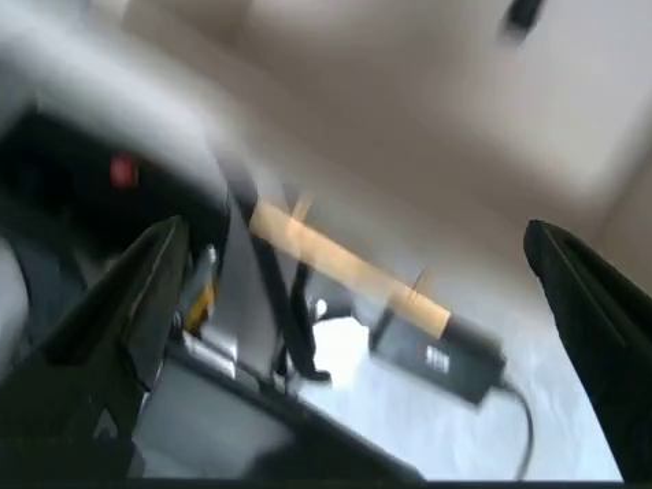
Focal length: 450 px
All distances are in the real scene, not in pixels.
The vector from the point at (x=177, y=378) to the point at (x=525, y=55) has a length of 34.9 cm.
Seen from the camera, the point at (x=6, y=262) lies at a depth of 29.4 cm.
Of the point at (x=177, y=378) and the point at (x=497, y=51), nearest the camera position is the point at (x=177, y=378).
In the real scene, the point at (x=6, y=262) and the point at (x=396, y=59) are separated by 31.8 cm, point to point.
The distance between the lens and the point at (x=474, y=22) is 34.9 cm.
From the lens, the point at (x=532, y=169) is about 36.8 cm away.
